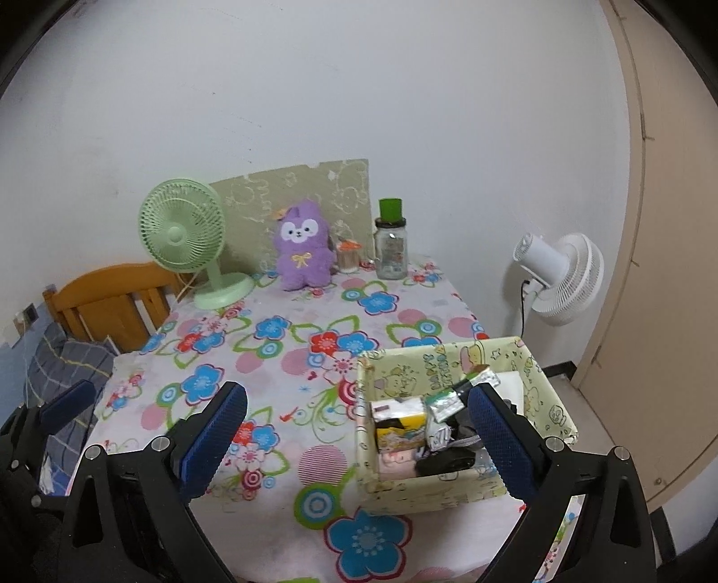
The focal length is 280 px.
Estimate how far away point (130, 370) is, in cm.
42.1
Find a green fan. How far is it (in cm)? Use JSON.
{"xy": [183, 227], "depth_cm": 46.5}
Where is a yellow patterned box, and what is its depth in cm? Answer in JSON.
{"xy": [415, 371], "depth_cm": 30.4}
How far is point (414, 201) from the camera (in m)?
0.704
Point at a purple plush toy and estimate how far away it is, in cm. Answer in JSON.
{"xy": [305, 260], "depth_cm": 62.9}
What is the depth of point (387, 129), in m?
0.599
